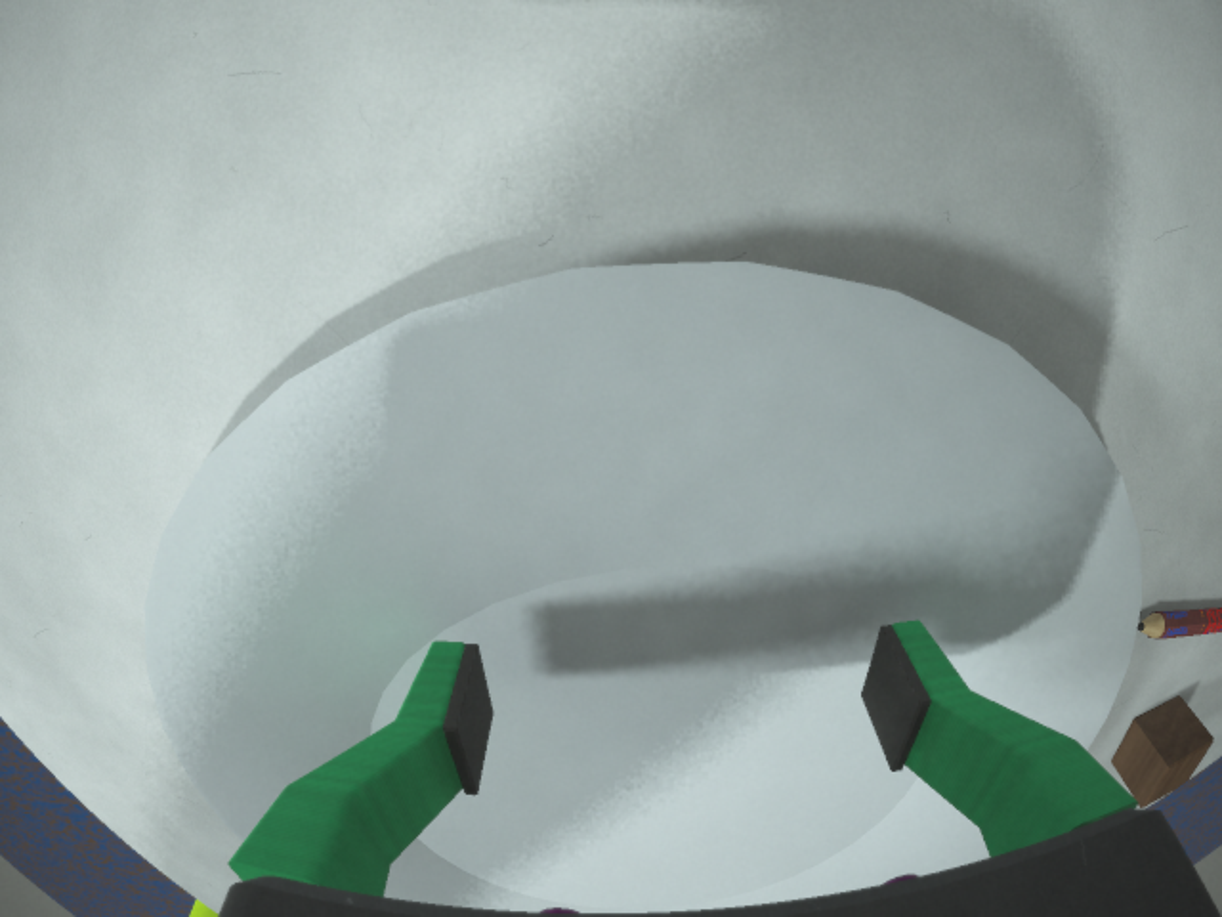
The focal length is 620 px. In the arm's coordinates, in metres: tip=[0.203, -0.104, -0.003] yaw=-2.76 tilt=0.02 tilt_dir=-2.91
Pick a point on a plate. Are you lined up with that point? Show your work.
Plate: at (646, 577)
Spot straight below the gripper: (677, 639)
Offset right in the picture ≈ -0.006 m
Offset up in the picture ≈ 0.015 m
Picture right, in the arm's axes = (cos(yaw), sin(yaw)) = (cos(-2.76), sin(-2.76)) = (-0.928, -0.372)
Picture up, in the arm's axes = (-sin(yaw), cos(yaw)) = (0.372, -0.928)
Move = offset right × picture right + offset up × picture up = -0.006 × (-0.928, -0.372) + 0.015 × (0.372, -0.928) = (0.011, -0.012) m
New position = tip + move = (0.203, -0.104) + (0.011, -0.012) = (0.214, -0.116) m
Distance to move = √(0.011² + (-0.012)²) = 0.016 m
Lined up (within 0.02 m)? 0.016 < 0.02, so yes
